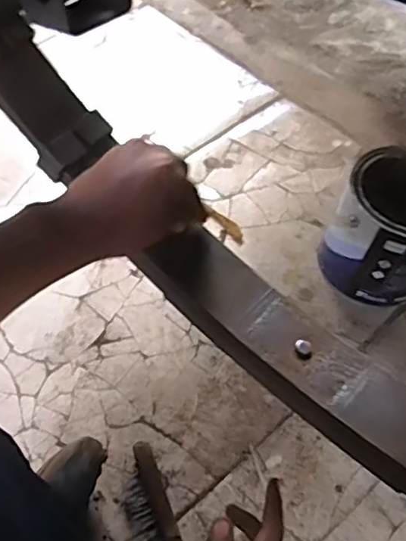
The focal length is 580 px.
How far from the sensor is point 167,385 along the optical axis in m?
0.728

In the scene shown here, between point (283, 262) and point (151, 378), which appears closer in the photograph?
point (151, 378)

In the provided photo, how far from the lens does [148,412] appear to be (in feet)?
2.314

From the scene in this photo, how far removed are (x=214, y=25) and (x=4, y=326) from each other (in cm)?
71.3

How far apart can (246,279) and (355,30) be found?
2.607 ft

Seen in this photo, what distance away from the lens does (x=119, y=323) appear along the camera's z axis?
0.773 m

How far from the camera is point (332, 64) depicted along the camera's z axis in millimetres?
1082

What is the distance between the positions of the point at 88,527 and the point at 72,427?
0.133 meters

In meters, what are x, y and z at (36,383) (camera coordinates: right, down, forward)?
(-0.210, 0.143, 0.712)

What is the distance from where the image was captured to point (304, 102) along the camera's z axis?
103.6cm

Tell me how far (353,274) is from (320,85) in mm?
435

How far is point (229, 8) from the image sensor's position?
116.5 cm

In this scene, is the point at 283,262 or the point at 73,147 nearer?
the point at 73,147

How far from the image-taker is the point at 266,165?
95.1 centimetres

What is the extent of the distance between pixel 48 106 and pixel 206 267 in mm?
202

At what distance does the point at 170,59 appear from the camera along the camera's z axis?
1077mm

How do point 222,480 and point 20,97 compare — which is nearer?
point 20,97

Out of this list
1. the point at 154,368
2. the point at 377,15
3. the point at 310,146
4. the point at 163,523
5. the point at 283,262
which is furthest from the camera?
the point at 377,15

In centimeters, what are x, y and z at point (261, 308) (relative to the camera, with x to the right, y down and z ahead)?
(4.9, 3.3, 50.9)

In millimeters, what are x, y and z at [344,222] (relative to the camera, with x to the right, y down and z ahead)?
(173, -58, 753)

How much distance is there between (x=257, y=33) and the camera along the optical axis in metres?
1.121

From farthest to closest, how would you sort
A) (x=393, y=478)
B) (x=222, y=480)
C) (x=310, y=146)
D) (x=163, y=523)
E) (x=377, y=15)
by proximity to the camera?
(x=377, y=15), (x=310, y=146), (x=222, y=480), (x=163, y=523), (x=393, y=478)

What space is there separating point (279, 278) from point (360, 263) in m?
0.121
